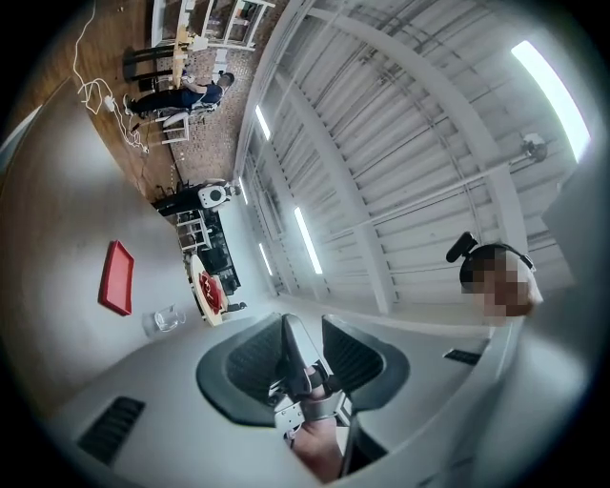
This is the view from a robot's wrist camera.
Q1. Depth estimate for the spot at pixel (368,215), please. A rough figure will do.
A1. About 2.12 metres.

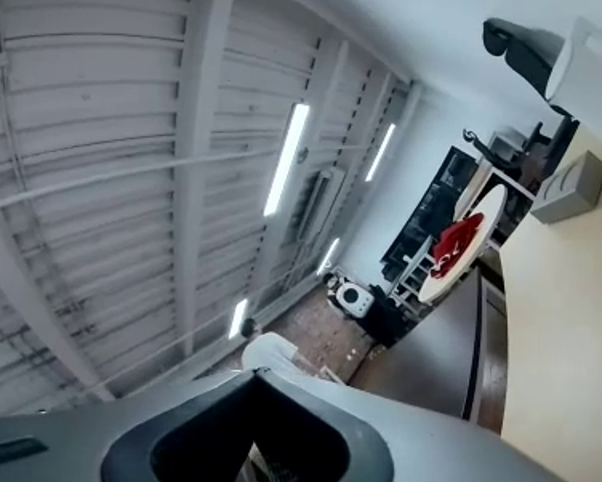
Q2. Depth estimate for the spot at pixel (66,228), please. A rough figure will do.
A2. About 1.52 metres.

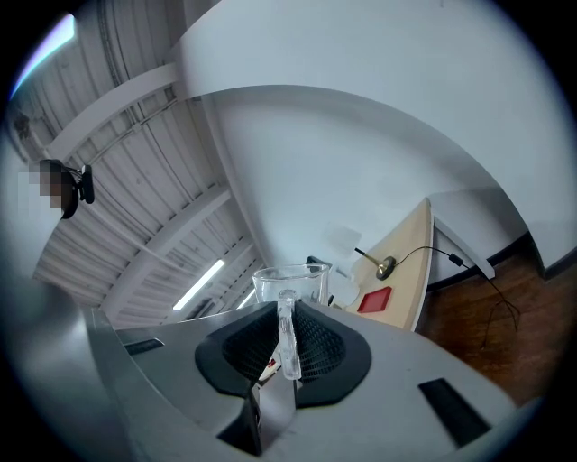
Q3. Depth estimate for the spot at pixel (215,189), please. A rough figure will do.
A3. About 2.05 metres.

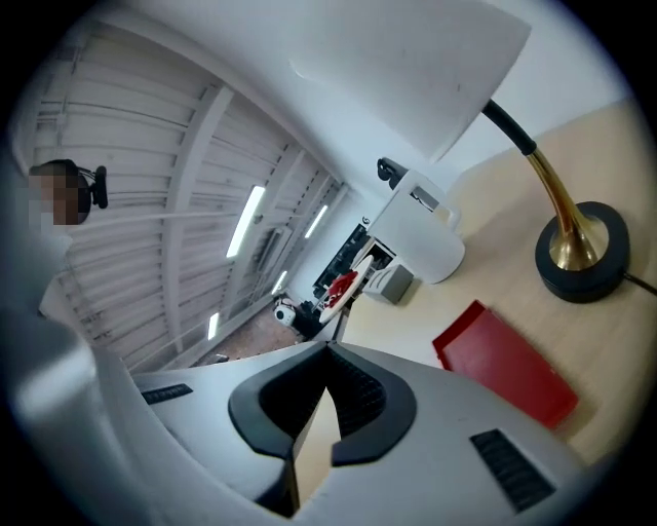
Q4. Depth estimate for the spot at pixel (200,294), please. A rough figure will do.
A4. About 3.16 metres.

